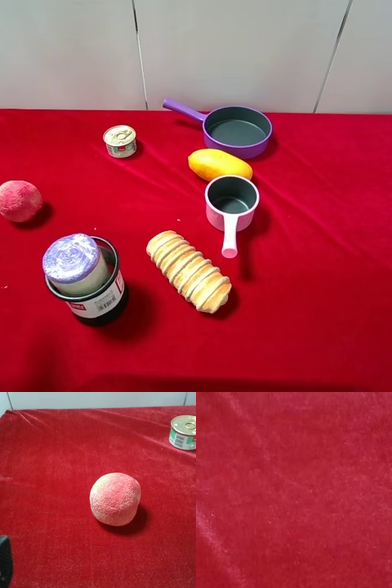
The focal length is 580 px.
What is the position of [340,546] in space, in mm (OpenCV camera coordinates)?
(36, 44, 446)

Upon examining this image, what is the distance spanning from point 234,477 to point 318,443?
83 mm

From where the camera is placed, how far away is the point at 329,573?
43.1cm

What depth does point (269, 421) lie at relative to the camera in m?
0.540

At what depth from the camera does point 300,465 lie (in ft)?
1.651

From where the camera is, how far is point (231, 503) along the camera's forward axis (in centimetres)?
47.8

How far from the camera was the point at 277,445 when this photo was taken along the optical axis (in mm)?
520

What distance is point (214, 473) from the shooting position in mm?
501

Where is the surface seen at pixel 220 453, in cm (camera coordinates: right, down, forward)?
(-6.6, -3.2, 51.5)

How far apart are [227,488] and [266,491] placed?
0.110 ft

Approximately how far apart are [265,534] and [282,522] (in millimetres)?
18

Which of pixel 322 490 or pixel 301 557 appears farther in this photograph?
pixel 322 490

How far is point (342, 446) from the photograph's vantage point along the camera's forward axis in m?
0.516

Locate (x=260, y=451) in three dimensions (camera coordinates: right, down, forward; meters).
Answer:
(-0.030, -0.035, 0.516)

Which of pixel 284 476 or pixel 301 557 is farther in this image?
pixel 284 476

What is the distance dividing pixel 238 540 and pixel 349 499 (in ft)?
0.322

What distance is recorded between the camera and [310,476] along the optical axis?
49.4 cm

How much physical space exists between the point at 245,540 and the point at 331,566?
7.1 centimetres

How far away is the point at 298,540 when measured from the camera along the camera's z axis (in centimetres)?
45.2

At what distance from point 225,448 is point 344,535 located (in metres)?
0.142
